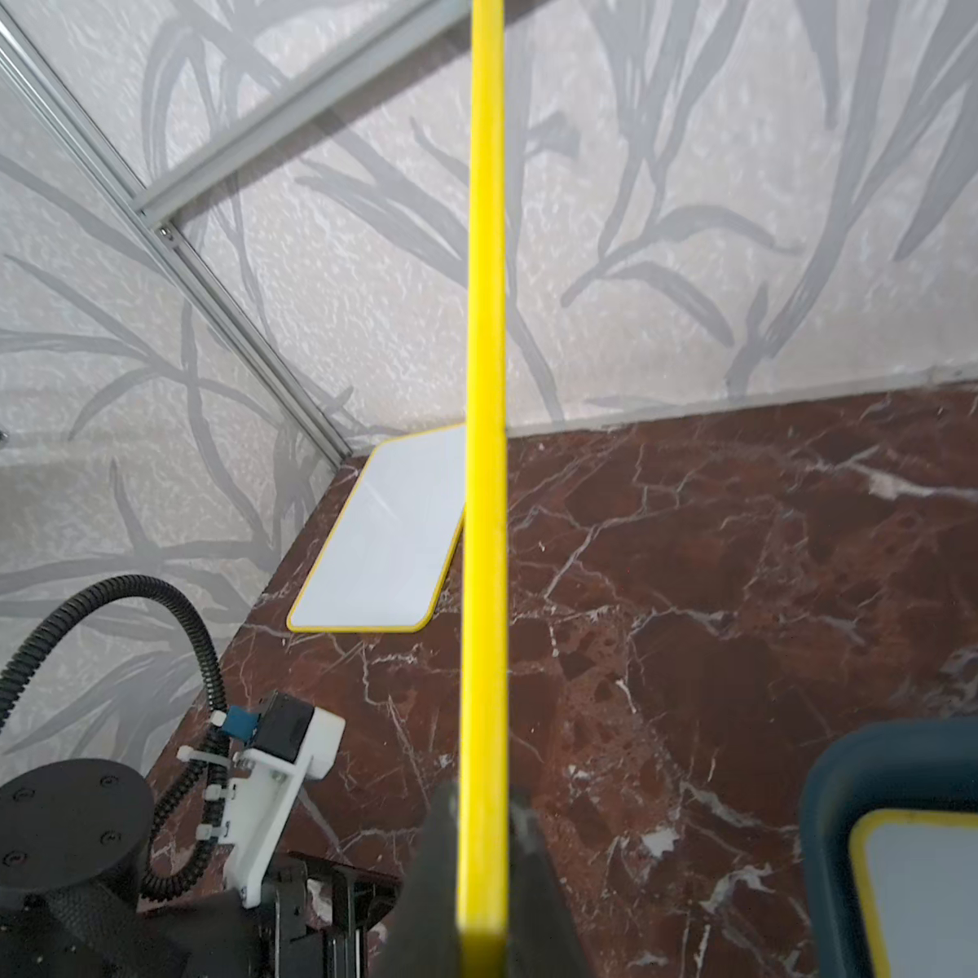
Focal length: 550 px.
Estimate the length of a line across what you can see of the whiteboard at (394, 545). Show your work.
Physical size ≈ 28.8 cm
Opposite edges: (351, 631), (454, 426)
Size in the image = √((454 - 351)² + (631 - 426)²) = 229 px
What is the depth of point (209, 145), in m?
0.548
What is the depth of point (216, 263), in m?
0.712
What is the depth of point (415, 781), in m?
0.443
